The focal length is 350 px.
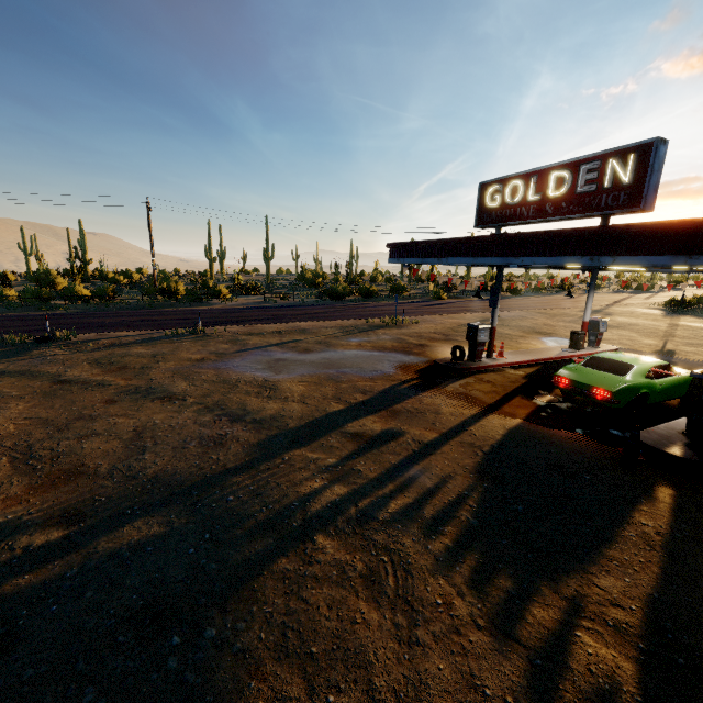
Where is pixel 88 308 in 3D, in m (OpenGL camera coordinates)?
(-19.72, 3.25, -26.34)

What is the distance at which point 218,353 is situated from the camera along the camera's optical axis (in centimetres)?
1509

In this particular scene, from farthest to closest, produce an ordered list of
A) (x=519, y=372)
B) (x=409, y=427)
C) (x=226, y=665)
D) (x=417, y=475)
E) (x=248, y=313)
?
(x=248, y=313), (x=519, y=372), (x=409, y=427), (x=417, y=475), (x=226, y=665)

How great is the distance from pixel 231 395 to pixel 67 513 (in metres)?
5.13

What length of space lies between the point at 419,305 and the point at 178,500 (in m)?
28.4

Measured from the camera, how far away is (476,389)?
11672 mm

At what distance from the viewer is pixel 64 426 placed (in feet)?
27.8

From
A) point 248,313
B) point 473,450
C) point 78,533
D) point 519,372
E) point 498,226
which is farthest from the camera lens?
point 248,313

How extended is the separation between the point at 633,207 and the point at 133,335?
20.1m

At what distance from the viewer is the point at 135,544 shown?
16.4 ft

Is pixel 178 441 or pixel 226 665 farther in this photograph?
pixel 178 441

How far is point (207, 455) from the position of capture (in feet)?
24.0

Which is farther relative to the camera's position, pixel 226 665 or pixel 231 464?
pixel 231 464

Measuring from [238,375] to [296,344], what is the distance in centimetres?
484

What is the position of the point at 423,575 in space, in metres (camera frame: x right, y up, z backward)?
(0.95, -2.94, -4.62)

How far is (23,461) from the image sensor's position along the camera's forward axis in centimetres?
702

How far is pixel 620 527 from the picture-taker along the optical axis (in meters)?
5.47

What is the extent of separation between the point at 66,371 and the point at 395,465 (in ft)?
39.9

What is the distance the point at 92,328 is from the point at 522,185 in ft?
68.7

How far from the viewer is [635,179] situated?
837 centimetres

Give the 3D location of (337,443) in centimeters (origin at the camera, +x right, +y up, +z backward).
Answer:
(-31, -206, -790)

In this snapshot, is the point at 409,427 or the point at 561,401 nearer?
the point at 409,427

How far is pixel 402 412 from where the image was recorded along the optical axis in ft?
31.6
